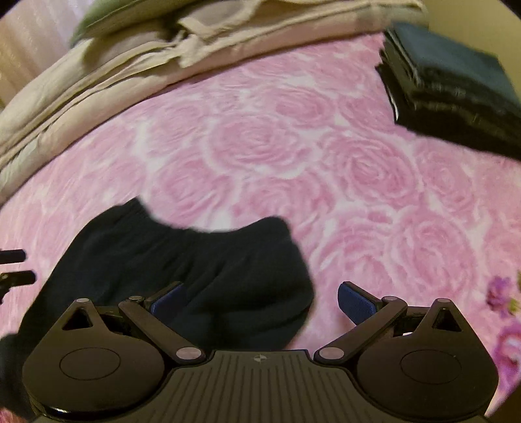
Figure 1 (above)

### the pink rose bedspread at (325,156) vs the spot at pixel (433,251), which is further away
the pink rose bedspread at (325,156)

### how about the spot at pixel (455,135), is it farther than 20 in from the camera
no

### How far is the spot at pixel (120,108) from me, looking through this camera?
about 16.6 in

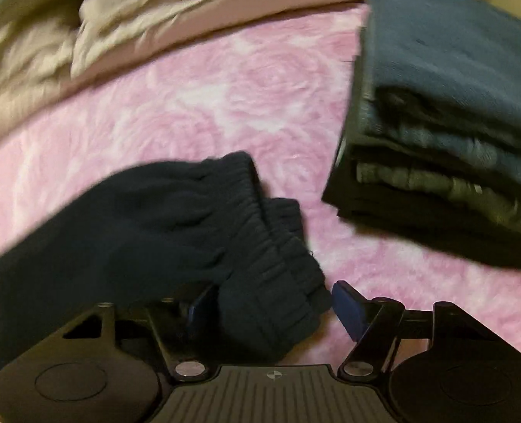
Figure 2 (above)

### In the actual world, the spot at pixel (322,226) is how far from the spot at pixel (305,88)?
about 6.3 in

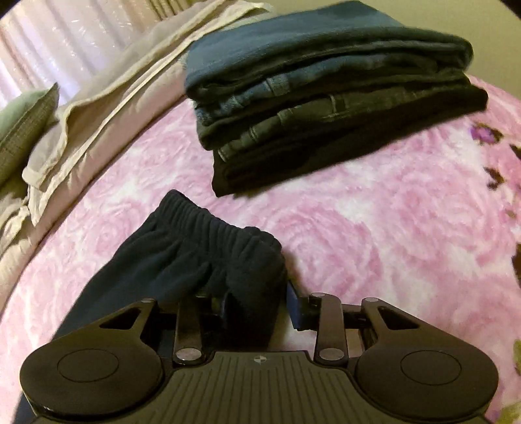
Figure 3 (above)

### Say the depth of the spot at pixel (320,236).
about 6.9 in

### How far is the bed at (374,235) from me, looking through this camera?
about 6.3 in

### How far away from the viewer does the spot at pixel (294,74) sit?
about 6.8 in

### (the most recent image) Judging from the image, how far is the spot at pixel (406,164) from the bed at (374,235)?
about 3.1 in

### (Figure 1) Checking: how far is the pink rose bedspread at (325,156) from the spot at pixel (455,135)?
about 8.9 in

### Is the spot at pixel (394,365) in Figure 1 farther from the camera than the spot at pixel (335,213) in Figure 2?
no

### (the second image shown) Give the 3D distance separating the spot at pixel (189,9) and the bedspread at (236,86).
about 6.1 in

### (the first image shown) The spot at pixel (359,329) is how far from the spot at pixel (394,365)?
about 0.8 in

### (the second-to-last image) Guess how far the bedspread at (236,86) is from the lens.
about 11.9 in

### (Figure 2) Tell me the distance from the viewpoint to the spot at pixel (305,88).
about 11.1 in

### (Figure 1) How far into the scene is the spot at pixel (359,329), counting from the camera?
about 2.7 in

